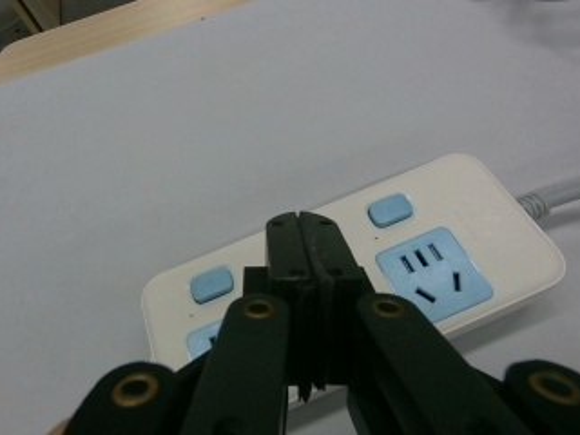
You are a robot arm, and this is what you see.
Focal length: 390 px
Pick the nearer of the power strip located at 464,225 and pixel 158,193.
The power strip located at 464,225.
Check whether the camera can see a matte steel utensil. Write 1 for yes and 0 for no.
0
